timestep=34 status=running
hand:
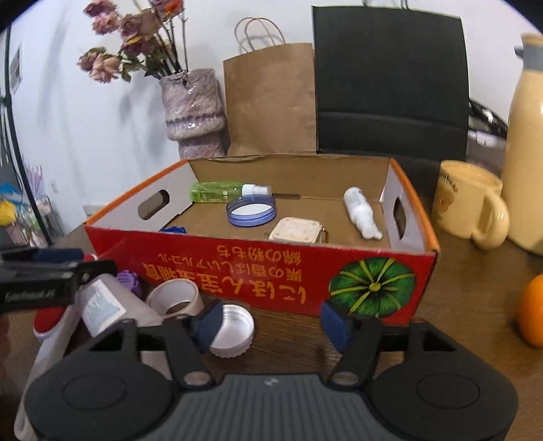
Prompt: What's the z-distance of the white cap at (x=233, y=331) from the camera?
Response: 17.5 centimeters

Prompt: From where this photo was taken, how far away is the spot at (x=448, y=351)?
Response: 6.3 centimeters

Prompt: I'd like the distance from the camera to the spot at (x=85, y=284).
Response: 14.5 centimeters

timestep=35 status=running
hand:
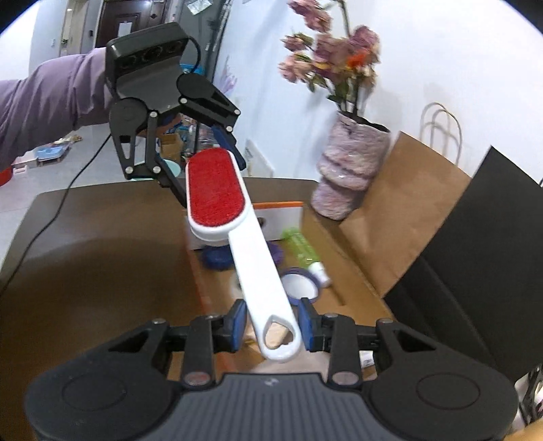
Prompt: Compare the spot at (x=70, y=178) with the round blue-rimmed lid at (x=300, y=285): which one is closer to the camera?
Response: the round blue-rimmed lid at (x=300, y=285)

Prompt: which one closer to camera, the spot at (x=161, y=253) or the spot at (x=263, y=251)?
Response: the spot at (x=263, y=251)

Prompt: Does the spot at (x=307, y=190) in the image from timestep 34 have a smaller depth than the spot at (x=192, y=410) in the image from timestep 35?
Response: no

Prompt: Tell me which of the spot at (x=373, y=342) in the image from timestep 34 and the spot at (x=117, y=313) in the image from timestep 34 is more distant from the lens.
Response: the spot at (x=117, y=313) in the image from timestep 34

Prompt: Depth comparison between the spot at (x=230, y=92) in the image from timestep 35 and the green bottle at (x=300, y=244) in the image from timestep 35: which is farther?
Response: the spot at (x=230, y=92) in the image from timestep 35

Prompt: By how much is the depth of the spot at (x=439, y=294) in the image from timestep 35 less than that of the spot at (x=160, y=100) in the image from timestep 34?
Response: 26.7 centimeters

